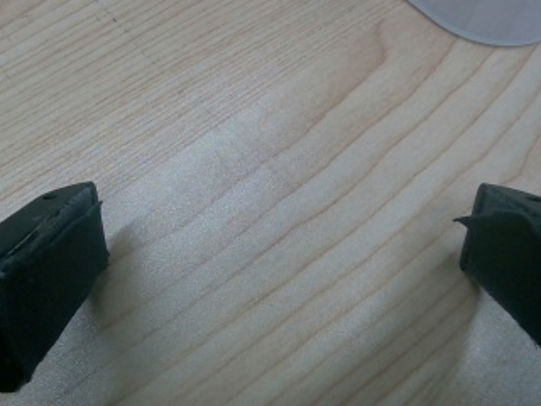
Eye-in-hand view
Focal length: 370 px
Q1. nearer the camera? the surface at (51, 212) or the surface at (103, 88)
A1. surface at (51, 212)

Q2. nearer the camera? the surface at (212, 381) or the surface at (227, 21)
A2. surface at (212, 381)

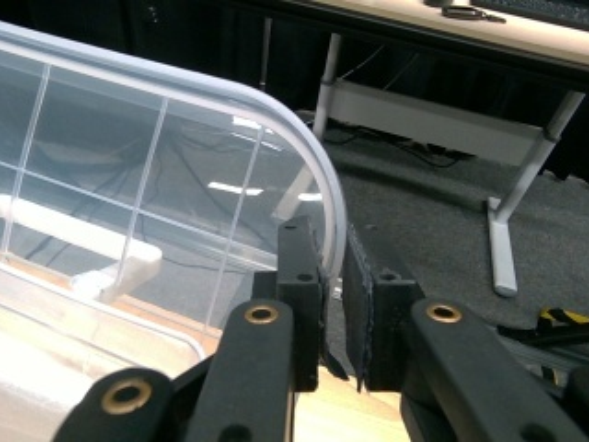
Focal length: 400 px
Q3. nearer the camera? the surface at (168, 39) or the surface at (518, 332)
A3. surface at (518, 332)

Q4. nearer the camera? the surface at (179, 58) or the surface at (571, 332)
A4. surface at (571, 332)

